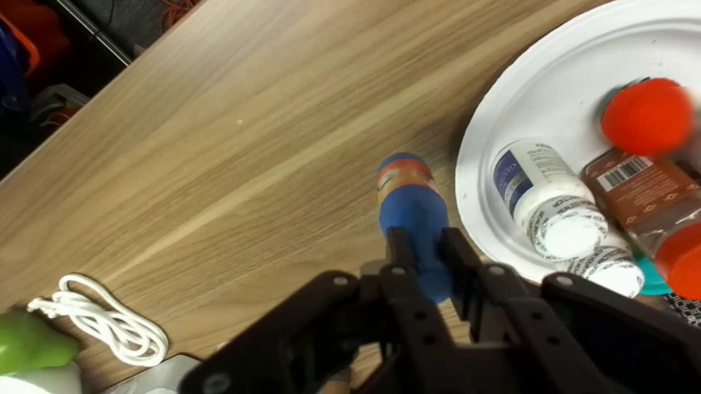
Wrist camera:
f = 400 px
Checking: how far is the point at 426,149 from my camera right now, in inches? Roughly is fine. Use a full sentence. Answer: The point at 426,149 sits 12 inches from the camera.
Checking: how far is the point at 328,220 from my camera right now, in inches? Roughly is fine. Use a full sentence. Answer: The point at 328,220 sits 14 inches from the camera.
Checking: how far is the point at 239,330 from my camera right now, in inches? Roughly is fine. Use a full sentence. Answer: The point at 239,330 sits 17 inches from the camera.
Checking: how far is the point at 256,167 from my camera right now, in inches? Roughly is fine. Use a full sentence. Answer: The point at 256,167 sits 13 inches from the camera.
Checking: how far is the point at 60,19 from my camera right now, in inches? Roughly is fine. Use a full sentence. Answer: The point at 60,19 sits 49 inches from the camera.
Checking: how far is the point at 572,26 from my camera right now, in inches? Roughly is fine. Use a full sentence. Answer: The point at 572,26 sits 9 inches from the camera.
